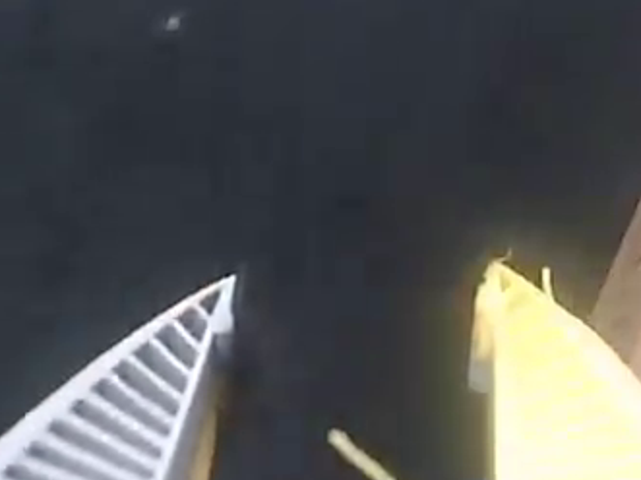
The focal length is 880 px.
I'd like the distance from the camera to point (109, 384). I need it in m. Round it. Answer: 0.10 meters.
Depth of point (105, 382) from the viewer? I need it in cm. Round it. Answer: 10 centimeters.
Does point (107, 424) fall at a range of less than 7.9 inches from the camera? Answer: Yep.
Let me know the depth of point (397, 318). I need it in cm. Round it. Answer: 25 centimeters.
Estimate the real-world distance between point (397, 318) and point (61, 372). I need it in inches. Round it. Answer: 4 inches.
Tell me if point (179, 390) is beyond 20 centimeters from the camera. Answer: Nope.
